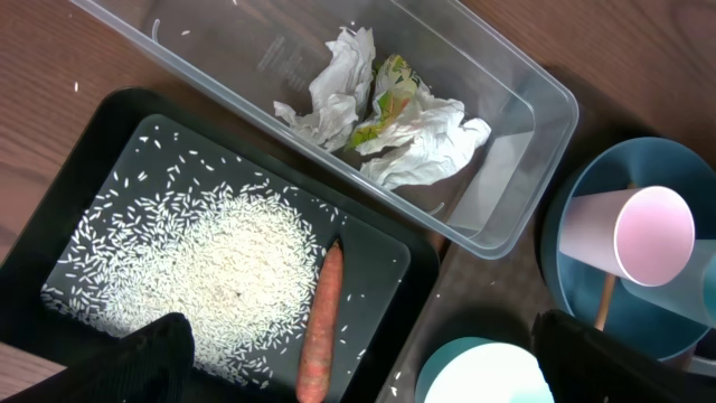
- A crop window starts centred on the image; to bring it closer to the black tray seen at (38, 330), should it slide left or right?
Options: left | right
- left
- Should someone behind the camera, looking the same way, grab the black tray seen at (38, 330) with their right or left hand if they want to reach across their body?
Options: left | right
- right
